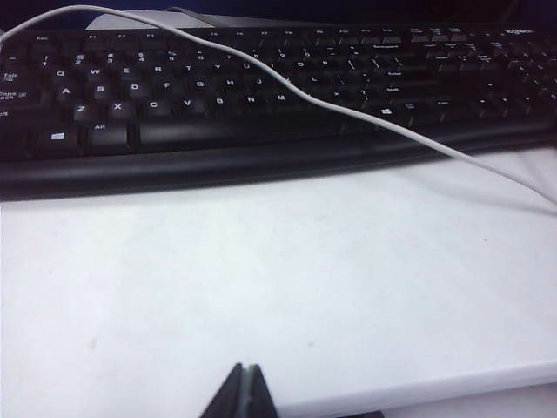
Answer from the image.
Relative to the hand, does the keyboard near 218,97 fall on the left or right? left
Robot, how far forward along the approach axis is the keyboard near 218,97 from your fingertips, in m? 0.176 m
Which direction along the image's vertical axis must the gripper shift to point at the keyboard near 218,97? up
